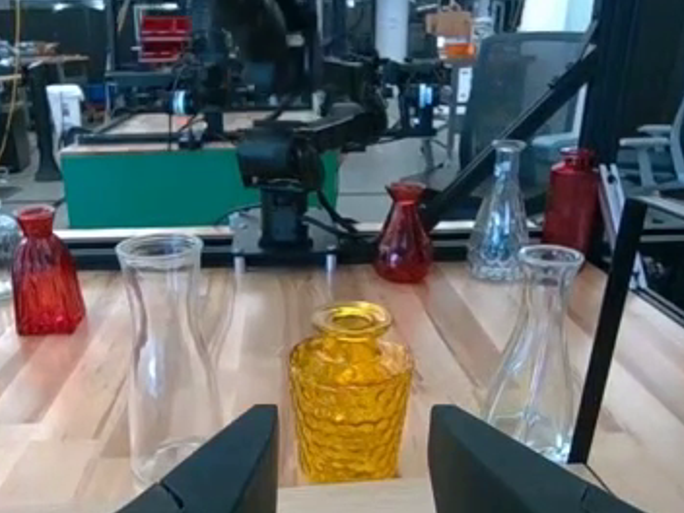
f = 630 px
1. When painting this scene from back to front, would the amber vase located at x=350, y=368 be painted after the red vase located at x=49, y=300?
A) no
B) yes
B
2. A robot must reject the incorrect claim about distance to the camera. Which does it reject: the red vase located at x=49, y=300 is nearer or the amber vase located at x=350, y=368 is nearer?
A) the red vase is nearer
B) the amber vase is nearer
A
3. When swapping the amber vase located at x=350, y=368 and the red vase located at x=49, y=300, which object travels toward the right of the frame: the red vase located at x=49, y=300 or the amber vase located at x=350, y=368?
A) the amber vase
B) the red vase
B
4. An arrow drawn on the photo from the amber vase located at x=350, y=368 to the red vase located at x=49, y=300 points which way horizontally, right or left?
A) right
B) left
B
